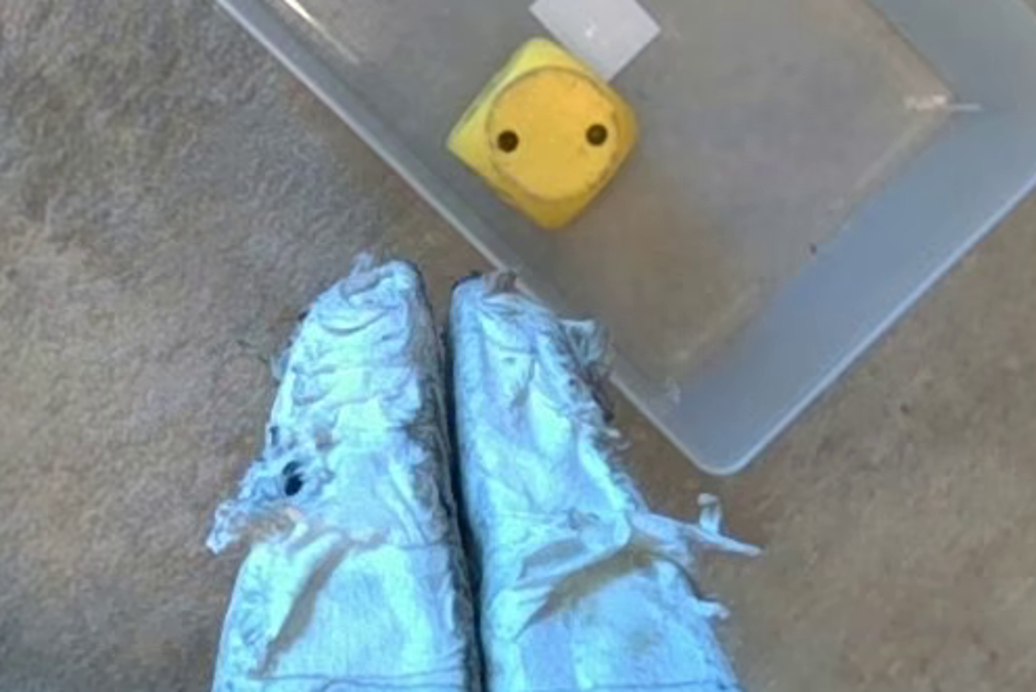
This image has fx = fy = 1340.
Prompt: the depth at the yellow die located at [542, 134]? Round it. Write numbers in words.
Response: forty-five centimetres

Prompt: Not the length, the width: how wide is the yellow die located at [542, 134]? Round it. Write numbers in words.
Response: five centimetres

